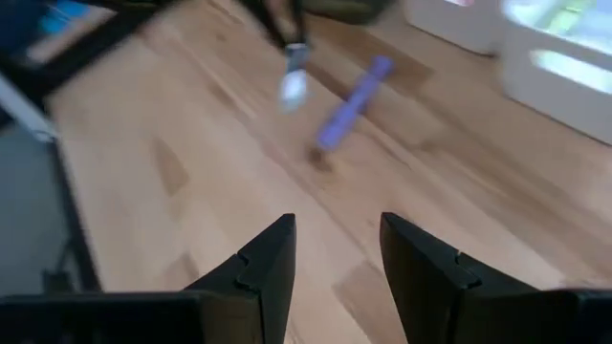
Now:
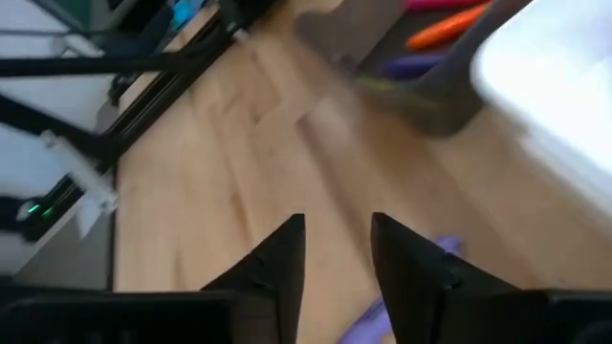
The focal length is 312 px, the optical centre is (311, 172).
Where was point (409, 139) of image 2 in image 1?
[349, 30]
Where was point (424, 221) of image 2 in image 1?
[366, 63]
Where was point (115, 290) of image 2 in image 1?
[75, 193]
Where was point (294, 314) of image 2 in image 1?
on the gripper
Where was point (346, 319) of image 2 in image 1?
[327, 122]
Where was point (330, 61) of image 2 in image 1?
out of view
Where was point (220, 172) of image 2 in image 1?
[194, 78]
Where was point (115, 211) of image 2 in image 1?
[55, 143]
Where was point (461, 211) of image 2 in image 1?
[386, 54]
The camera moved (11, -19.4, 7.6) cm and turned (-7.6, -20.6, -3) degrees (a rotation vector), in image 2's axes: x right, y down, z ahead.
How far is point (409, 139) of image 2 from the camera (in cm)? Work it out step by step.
Same point in image 1: (349, 30)
Lens distortion: small
Without the rotation = (349, 30) rotated by (7.6, 20.6, 3) degrees = (493, -41)
Parallax in y = -41 - 139 = -180 px
Pixels from centre = -41 - 172 = -213 px
Depth = (focal length * move down - pixels from centre * move ahead) / parallax = (312 * (-19.4) - (-213) * 7.6) / (-180) = (-6052.8 - (-1618.8)) / (-180) = -4434 / (-180) = 24.6 cm
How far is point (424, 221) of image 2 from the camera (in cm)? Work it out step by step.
Same point in image 1: (366, 63)
Lens distortion: small
Without the rotation = (366, 63) rotated by (7.6, 20.6, 3) degrees = (513, -1)
Parallax in y = -1 - 221 = -222 px
Pixels from centre = -1 - 172 = -173 px
Depth = (focal length * move down - pixels from centre * move ahead) / parallax = (312 * (-19.4) - (-173) * 7.6) / (-222) = (-6052.8 - (-1314.8)) / (-222) = -4738 / (-222) = 21.3 cm
